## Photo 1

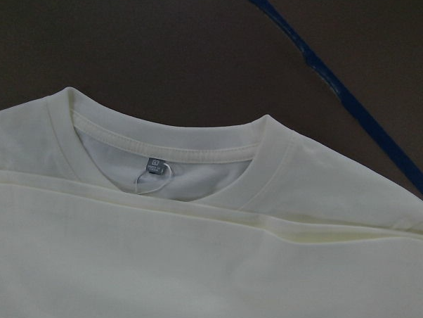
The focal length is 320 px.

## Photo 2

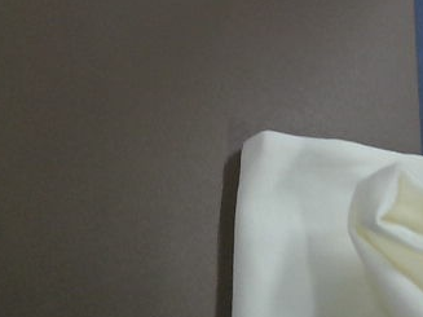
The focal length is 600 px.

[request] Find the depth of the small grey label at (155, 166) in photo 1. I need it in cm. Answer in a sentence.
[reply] The small grey label at (155, 166) in photo 1 appears at a camera distance of 27 centimeters.
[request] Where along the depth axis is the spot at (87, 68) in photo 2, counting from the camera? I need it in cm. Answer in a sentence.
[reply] The spot at (87, 68) in photo 2 lies at roughly 24 centimeters from the camera.
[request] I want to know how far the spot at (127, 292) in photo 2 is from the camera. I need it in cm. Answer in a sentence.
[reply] The distance between the lens and the spot at (127, 292) in photo 2 is 21 centimeters.
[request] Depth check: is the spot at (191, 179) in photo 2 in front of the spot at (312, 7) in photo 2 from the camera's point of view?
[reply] Yes
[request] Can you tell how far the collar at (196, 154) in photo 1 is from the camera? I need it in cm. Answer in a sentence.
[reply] The camera is separated from the collar at (196, 154) in photo 1 by 26 centimeters.
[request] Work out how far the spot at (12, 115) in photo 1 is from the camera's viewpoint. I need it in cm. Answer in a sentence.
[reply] From where the picture was taken, the spot at (12, 115) in photo 1 is about 28 centimeters away.
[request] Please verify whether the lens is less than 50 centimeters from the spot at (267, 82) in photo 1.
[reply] Yes
